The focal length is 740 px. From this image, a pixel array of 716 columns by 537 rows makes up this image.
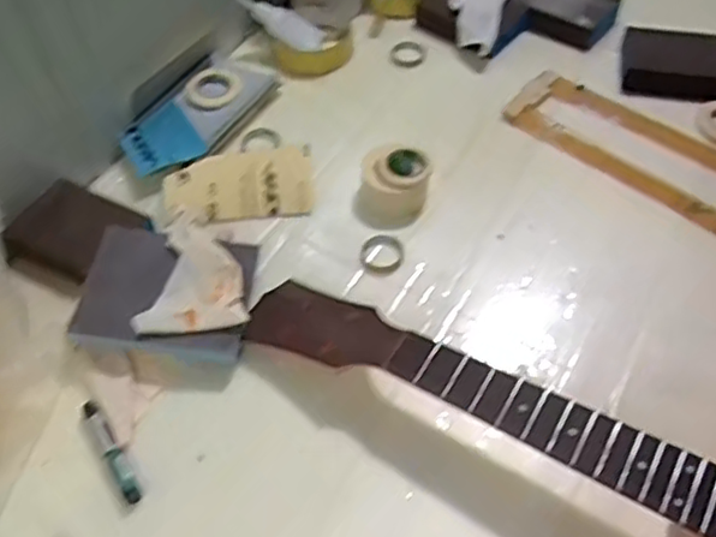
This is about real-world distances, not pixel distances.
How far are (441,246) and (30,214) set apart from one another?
33.5 cm

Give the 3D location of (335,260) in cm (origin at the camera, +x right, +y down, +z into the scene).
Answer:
(-1.8, -0.7, 58.4)

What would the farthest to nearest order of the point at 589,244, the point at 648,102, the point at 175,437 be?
1. the point at 648,102
2. the point at 589,244
3. the point at 175,437

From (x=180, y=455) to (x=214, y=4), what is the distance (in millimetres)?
446

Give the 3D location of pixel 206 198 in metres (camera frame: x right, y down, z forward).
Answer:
(-0.128, -0.059, 0.623)

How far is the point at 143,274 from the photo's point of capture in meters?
0.549

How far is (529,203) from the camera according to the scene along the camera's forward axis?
0.610 m

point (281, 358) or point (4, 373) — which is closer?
point (4, 373)

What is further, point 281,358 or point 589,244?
point 589,244

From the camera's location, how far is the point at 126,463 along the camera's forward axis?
1.591 ft

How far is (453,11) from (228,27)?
0.737 ft

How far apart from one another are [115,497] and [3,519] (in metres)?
0.071

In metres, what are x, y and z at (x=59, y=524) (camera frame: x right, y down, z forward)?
(-0.190, 0.163, 0.471)

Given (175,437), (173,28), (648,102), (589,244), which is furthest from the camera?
(173,28)

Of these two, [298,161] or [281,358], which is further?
[298,161]

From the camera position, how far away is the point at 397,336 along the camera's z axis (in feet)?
1.622

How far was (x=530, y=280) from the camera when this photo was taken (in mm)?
577

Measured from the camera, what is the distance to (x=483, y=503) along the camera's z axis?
47.0 cm

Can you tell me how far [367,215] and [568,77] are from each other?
25.8 centimetres

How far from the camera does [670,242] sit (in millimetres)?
589

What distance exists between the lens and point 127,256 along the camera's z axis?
55.7 centimetres

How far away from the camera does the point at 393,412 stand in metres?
0.493

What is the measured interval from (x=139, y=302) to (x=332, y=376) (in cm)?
15.2
